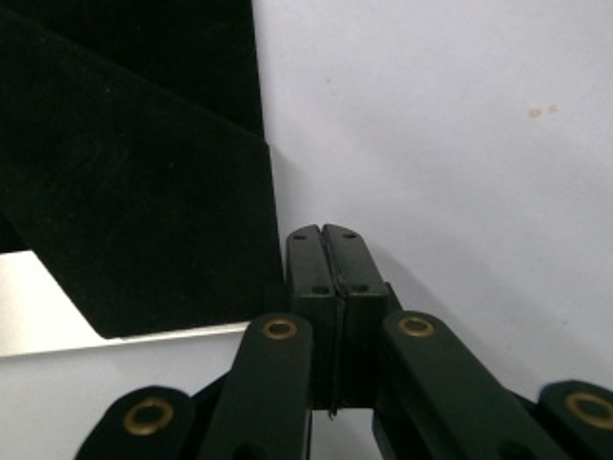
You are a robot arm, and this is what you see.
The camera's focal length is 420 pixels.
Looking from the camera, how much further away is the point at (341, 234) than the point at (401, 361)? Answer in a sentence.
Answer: That's about 1.6 inches.
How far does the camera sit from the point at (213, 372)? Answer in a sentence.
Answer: Its depth is about 3.9 inches.
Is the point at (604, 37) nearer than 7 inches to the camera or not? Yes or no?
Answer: yes
